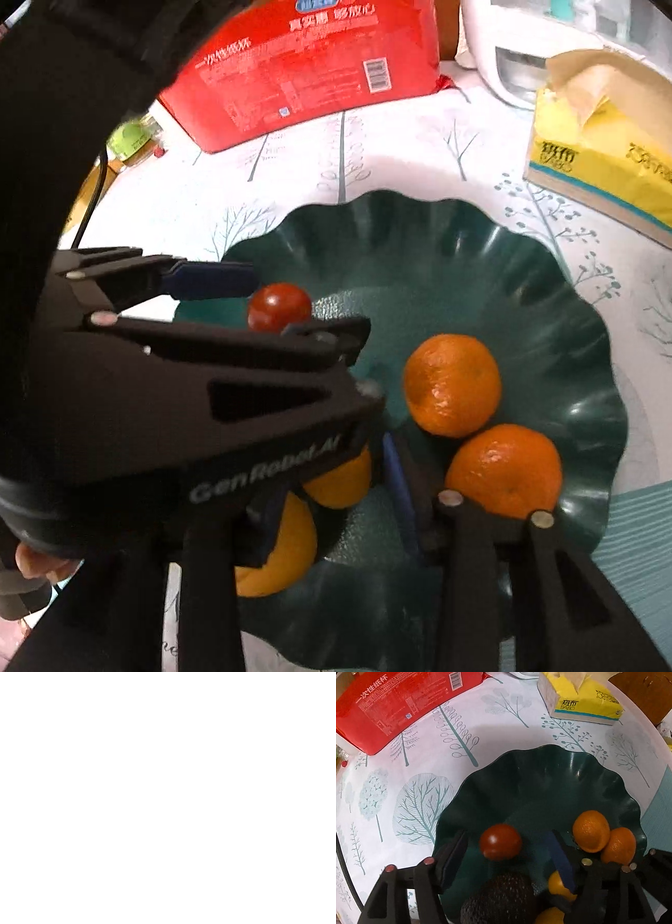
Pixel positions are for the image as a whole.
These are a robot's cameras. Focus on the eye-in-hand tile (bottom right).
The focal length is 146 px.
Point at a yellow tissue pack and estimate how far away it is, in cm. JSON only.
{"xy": [580, 698], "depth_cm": 15.2}
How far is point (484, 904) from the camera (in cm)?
7.7
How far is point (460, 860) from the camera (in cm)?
9.1
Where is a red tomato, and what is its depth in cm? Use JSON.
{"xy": [499, 844], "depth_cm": 11.2}
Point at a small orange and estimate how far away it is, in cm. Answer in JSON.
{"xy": [556, 883], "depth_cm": 9.8}
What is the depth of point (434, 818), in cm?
14.9
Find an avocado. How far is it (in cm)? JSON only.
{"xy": [499, 902], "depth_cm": 7.8}
